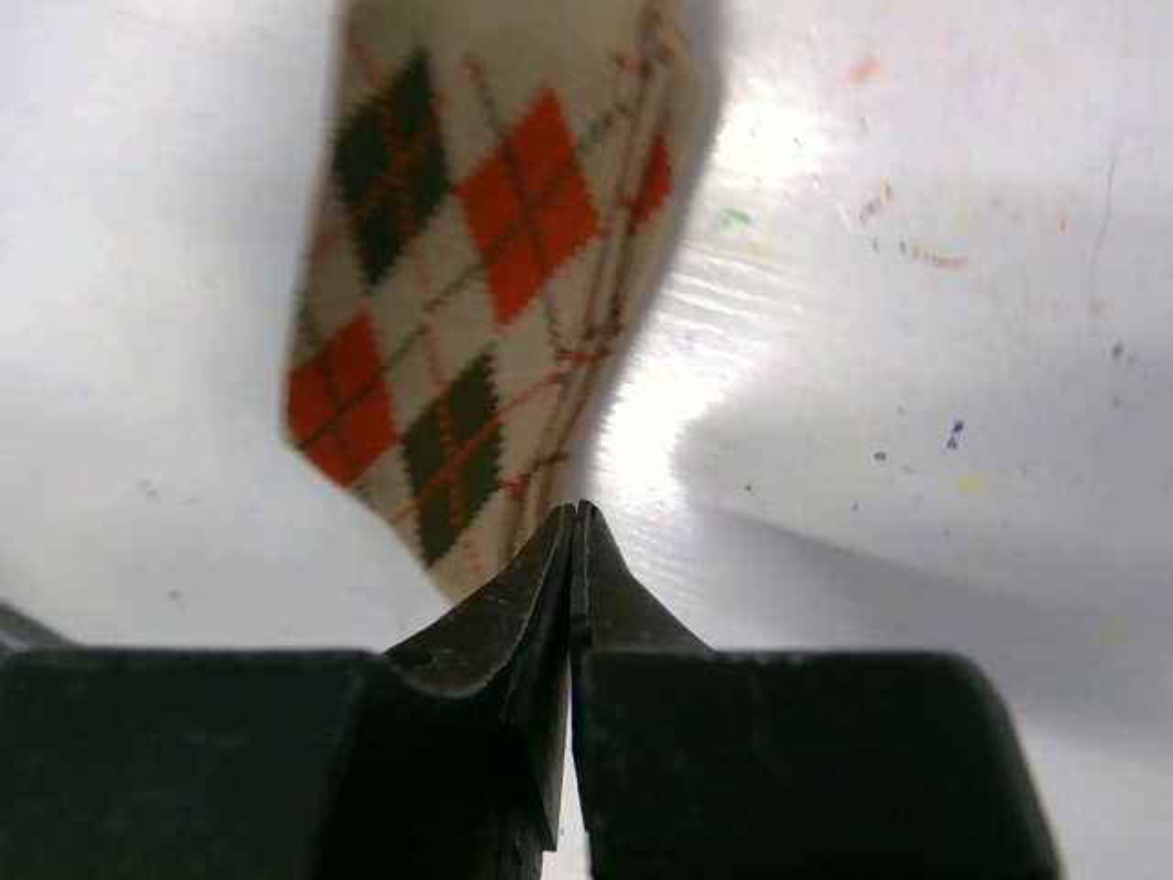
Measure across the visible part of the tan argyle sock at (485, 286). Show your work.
Physical span ≈ 8.1 cm
Opposite edges: (311, 258), (632, 311)
Span in pixels = √((632 − 311)² + (311 − 258)²) = 325 px
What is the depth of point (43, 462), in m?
0.281
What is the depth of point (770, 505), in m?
0.173
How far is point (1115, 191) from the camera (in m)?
0.135
